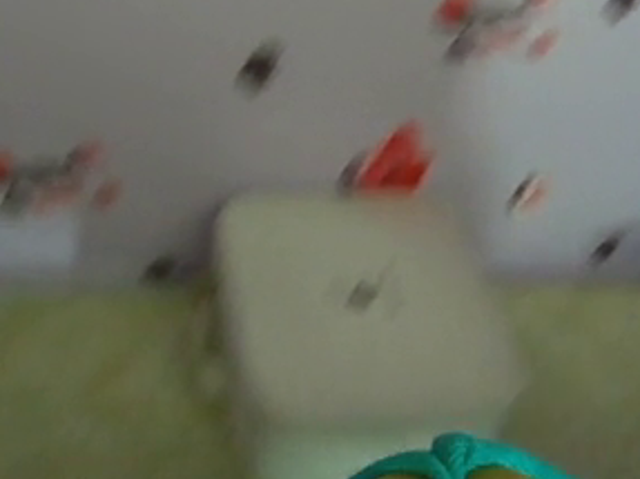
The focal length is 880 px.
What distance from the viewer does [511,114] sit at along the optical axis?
32.19 inches

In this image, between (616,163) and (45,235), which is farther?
(616,163)

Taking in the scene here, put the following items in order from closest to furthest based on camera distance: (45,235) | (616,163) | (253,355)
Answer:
(253,355)
(45,235)
(616,163)

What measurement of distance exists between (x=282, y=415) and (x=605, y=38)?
17.51 inches

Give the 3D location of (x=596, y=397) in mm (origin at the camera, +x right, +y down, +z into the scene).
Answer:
(266, 153, 826)

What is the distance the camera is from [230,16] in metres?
0.703

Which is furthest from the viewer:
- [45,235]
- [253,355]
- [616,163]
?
[616,163]

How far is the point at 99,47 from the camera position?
703 mm

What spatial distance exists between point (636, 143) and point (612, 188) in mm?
59

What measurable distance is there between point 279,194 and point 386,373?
21.6cm

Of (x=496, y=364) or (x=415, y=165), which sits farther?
(x=415, y=165)

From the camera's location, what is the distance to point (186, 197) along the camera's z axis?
0.814 meters

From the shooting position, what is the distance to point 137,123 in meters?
0.754

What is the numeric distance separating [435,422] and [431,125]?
283 millimetres

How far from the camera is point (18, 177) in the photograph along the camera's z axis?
0.769m

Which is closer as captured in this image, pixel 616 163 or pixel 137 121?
pixel 137 121

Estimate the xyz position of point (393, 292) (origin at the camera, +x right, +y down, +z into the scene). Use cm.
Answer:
(6.4, 4.5, 75.3)

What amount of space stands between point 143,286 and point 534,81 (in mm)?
411

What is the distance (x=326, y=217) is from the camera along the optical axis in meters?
0.806

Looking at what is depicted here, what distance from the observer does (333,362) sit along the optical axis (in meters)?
0.685

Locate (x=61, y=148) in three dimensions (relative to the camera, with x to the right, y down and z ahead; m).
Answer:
(-0.212, -0.077, 0.758)

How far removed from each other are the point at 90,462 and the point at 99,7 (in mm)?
342

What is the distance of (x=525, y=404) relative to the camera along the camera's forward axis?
31.74 inches
